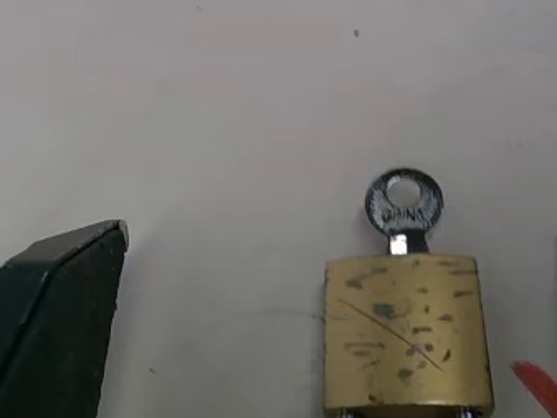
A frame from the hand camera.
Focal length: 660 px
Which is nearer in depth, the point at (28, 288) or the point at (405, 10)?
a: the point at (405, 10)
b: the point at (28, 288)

b

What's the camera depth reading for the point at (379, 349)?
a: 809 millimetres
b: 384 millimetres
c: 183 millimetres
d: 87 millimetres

d

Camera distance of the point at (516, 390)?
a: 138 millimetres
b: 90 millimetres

b

